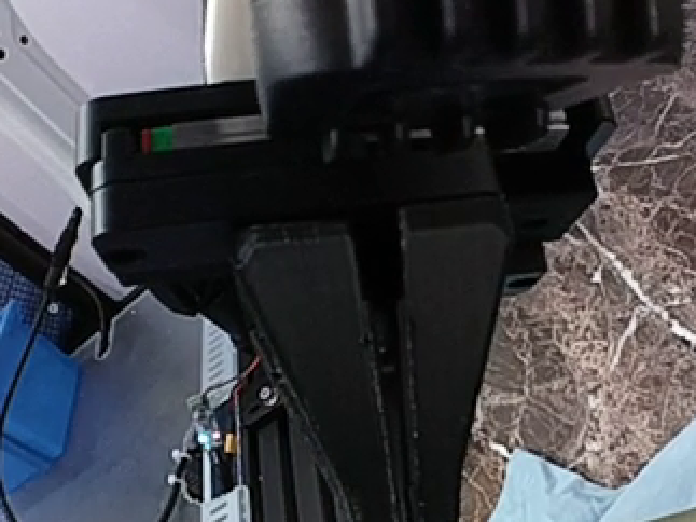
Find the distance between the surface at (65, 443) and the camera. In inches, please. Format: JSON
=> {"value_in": 28.5}
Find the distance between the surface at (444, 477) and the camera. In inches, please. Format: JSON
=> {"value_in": 4.8}
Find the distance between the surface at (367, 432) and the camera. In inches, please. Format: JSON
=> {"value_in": 4.8}
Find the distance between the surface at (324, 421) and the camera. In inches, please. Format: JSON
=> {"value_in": 4.8}
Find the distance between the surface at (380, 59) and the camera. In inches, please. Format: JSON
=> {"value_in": 1.9}
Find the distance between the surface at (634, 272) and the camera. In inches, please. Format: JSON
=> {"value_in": 15.4}
